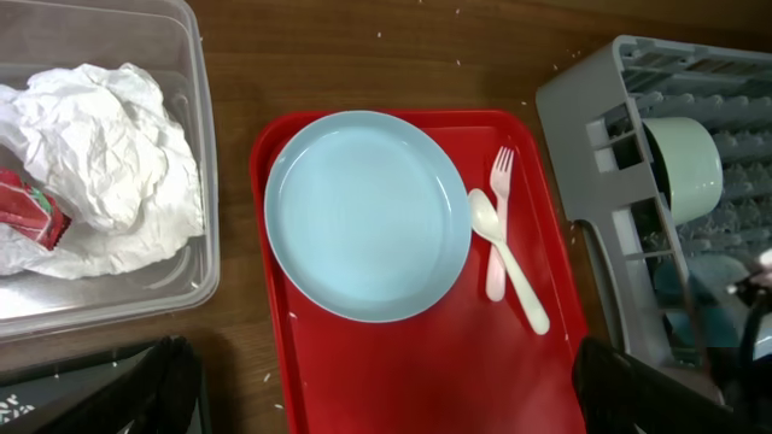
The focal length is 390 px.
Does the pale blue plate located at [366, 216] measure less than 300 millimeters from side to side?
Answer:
yes
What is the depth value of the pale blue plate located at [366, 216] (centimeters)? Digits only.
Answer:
35.0
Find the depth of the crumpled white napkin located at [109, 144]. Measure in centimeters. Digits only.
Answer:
26.8
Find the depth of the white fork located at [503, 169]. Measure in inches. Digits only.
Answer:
16.2
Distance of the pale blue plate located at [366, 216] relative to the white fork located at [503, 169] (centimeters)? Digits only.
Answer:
16.1
